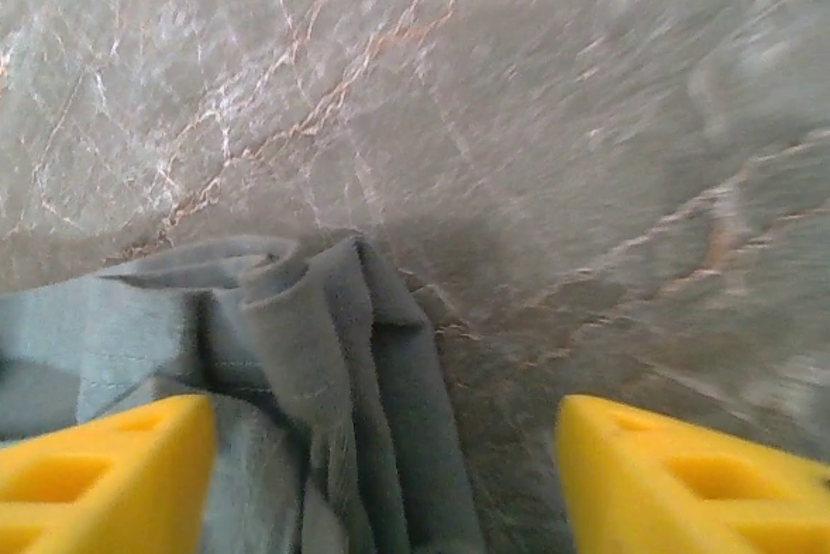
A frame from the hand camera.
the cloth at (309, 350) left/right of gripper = left
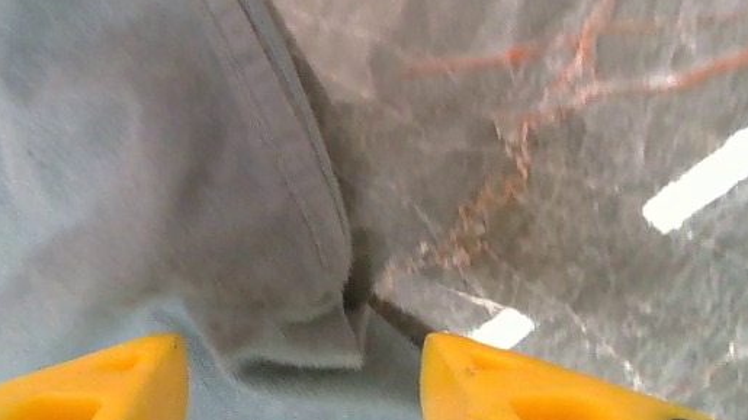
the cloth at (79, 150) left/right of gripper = left
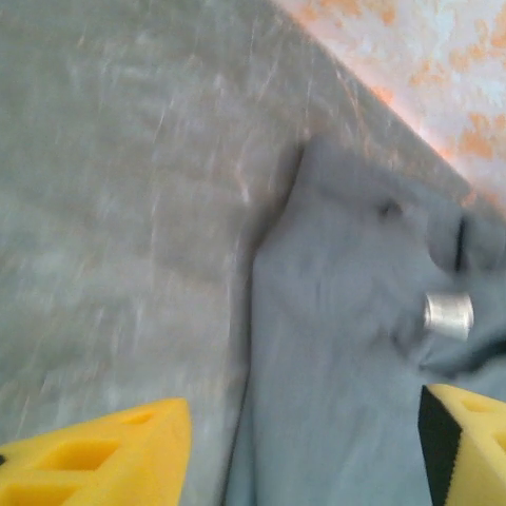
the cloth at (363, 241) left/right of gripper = right
